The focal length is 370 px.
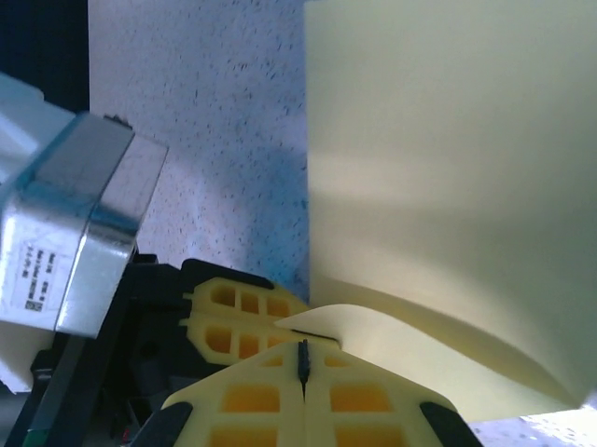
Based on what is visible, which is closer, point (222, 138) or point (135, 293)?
point (135, 293)

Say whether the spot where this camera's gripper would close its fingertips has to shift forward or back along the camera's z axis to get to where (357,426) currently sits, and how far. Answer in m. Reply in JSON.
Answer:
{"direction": "back", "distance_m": 0.035}

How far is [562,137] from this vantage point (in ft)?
0.291

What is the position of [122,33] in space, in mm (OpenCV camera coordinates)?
(-188, -207, 383)

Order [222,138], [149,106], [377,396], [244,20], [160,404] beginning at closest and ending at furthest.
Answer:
1. [377,396]
2. [160,404]
3. [244,20]
4. [222,138]
5. [149,106]

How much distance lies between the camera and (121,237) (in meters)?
0.079

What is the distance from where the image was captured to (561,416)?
0.306 feet

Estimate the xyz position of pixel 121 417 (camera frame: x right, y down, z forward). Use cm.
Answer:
(-5.8, 6.2, 11.8)

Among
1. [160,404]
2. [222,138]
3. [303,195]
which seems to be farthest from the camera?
[222,138]

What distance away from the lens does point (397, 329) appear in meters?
0.129

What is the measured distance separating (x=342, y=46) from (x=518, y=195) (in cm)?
8.8

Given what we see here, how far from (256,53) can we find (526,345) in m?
0.174

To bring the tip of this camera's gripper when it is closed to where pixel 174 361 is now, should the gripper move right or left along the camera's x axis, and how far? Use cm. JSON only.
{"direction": "left", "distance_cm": 4.0}

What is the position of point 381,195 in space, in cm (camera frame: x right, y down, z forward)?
(3.0, -1.2, 13.3)

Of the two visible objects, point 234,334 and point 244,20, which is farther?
point 244,20

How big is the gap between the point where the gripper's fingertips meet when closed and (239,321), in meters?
0.048

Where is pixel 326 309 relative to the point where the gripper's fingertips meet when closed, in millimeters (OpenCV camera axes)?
(9, -3, 46)

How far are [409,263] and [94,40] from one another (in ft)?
1.807

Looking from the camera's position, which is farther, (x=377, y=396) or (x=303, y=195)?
(x=303, y=195)

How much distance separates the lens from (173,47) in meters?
0.278

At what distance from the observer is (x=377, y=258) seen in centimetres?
13.7

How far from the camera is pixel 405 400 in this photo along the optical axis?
0.063 m

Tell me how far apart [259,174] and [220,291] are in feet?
0.244

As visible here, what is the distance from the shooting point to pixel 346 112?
14.4cm

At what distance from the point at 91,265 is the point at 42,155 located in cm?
2.6

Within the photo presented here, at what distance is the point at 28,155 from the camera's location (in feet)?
0.236

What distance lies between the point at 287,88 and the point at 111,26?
36.7 cm
